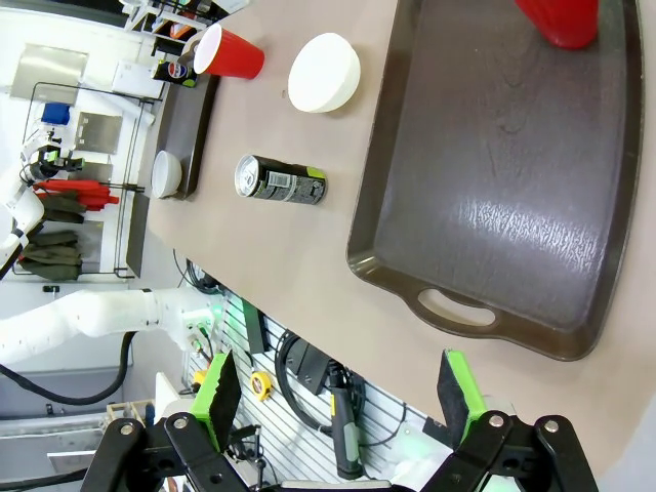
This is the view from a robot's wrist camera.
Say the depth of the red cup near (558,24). 23 cm.
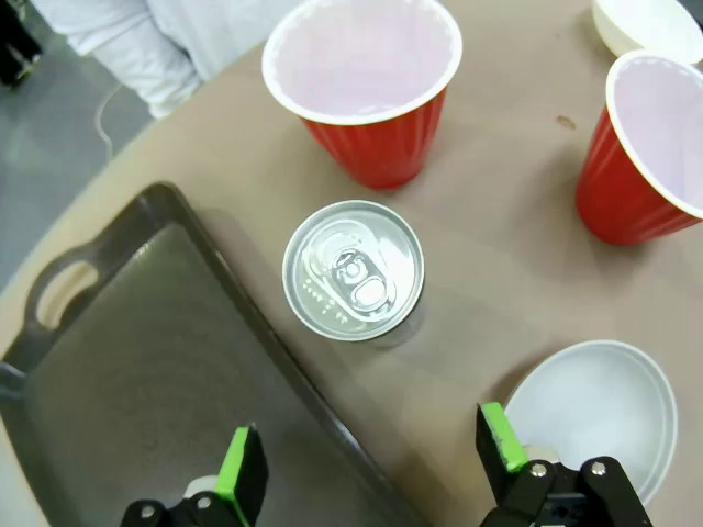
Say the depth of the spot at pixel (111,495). 22 cm.
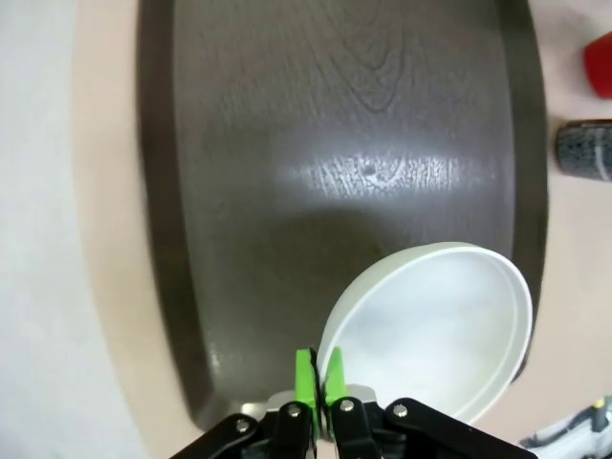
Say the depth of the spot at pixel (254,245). 22 cm.
